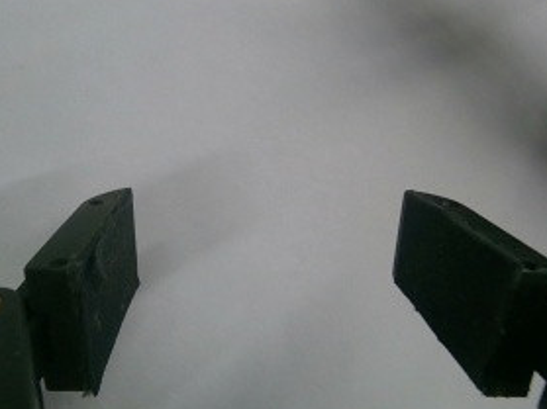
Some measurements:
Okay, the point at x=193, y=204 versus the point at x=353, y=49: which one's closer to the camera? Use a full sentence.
When the point at x=193, y=204 and the point at x=353, y=49 are compared by distance to the camera, the closer is the point at x=193, y=204.

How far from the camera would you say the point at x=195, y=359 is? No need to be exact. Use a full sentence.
Looking through the camera, the point at x=195, y=359 is about 13cm away.

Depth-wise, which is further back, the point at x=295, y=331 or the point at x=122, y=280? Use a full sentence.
Of the point at x=295, y=331 and the point at x=122, y=280, the camera is farther from the point at x=295, y=331.

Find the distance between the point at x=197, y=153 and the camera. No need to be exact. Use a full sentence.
The photo places the point at x=197, y=153 at a depth of 16cm.

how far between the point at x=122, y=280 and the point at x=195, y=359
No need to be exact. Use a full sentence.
The vector from the point at x=122, y=280 to the point at x=195, y=359 has a length of 5cm.

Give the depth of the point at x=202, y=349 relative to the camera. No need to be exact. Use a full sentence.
The distance from the camera to the point at x=202, y=349 is 13cm.

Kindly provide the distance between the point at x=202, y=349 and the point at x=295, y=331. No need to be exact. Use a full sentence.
As the crow flies, the point at x=202, y=349 to the point at x=295, y=331 is 4cm.

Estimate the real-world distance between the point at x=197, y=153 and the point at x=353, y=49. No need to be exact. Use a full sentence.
As the crow flies, the point at x=197, y=153 to the point at x=353, y=49 is 13cm.

